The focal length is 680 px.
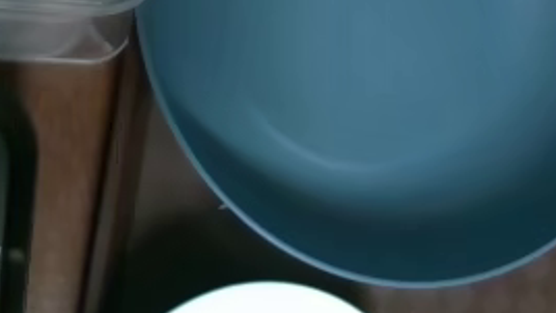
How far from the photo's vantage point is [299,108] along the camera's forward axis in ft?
0.931

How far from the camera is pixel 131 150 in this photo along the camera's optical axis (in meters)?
0.258

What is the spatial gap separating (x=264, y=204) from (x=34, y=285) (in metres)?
0.093

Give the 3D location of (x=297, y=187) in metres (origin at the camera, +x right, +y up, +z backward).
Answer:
(0.006, -0.013, -0.279)

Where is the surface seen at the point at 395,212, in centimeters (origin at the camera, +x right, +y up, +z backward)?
(4.6, -2.3, -29.0)

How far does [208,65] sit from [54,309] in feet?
0.369

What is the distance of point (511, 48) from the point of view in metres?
0.312

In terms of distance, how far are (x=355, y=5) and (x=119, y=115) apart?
4.30 inches

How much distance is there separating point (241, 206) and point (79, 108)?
7.7 cm

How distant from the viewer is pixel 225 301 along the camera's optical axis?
240 mm

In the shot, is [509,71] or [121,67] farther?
[509,71]

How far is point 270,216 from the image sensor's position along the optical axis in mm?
246

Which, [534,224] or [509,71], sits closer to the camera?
[534,224]

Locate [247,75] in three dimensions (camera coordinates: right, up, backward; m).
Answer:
(-0.013, 0.032, -0.276)

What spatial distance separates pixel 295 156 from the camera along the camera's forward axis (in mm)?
282

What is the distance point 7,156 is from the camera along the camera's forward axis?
24.0 centimetres

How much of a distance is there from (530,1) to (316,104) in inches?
3.98

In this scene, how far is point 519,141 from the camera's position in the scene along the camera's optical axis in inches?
11.86

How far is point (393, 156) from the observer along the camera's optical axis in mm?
298

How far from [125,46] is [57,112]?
1.47 inches
